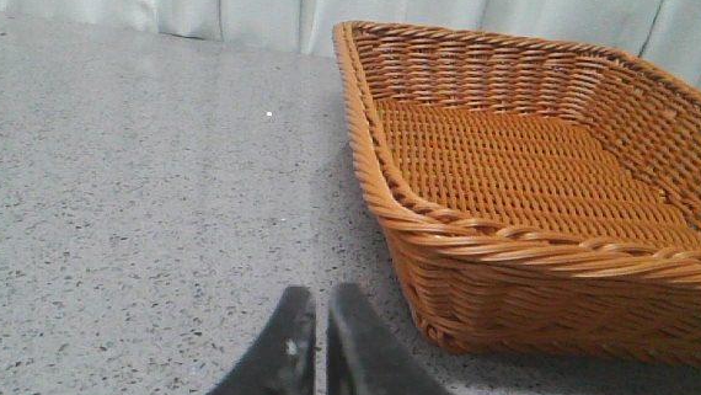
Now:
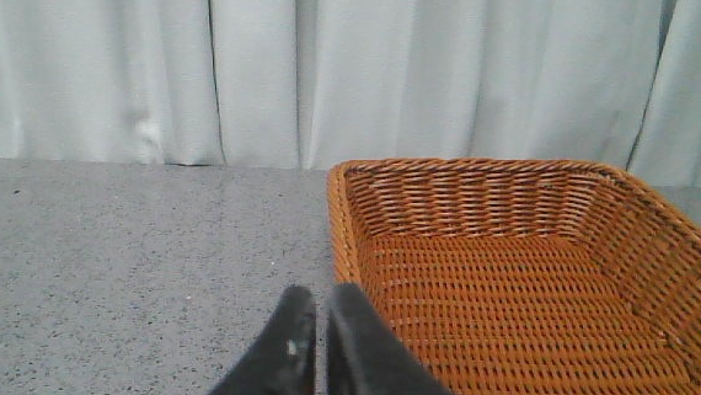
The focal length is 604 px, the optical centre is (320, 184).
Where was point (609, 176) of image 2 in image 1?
[618, 59]
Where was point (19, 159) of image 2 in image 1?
[7, 11]
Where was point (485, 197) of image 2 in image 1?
[491, 72]
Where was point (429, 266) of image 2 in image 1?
[430, 126]
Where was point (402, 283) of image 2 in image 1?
[402, 135]
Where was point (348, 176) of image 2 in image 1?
[355, 34]
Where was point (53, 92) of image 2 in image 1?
out of view
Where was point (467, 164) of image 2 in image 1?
[477, 35]
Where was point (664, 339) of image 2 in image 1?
[664, 196]
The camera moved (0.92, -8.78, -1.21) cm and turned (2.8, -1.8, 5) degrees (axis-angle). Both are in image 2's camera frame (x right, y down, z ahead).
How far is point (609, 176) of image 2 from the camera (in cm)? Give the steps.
In image 1: (618, 59)
Lens distortion: small
Without the rotation = (618, 59) rotated by (-2.8, 1.8, -5) degrees = (628, 61)
Shift in y = 61 - 176 = -115 px
Pixels from centre = 61 - 184 = -123 px
Depth = (focal length * move down - pixels from centre * move ahead) / shift = (604 * (-8.78) - (-123) * (-1.21)) / (-115) = (-5303.12 - 148.83) / (-115) = -5451.95 / (-115) = 47.4 cm
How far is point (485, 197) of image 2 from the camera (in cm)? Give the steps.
In image 1: (491, 72)
Lens distortion: small
Without the rotation = (491, 72) rotated by (-2.8, 1.8, -5) degrees = (501, 86)
Shift in y = 86 - 197 = -111 px
Pixels from centre = 86 - 184 = -98 px
Depth = (focal length * move down - pixels from centre * move ahead) / shift = (604 * (-8.78) - (-98) * (-1.21)) / (-111) = (-5303.12 - 118.58) / (-111) = -5421.7 / (-111) = 48.8 cm
